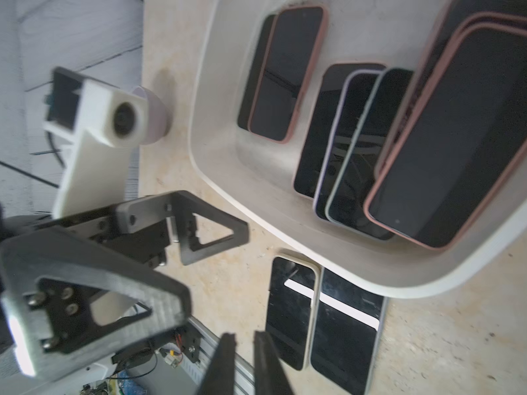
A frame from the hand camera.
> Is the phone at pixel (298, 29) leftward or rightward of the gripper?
right
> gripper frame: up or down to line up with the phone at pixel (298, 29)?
up
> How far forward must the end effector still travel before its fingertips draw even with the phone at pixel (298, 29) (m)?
approximately 0.28 metres
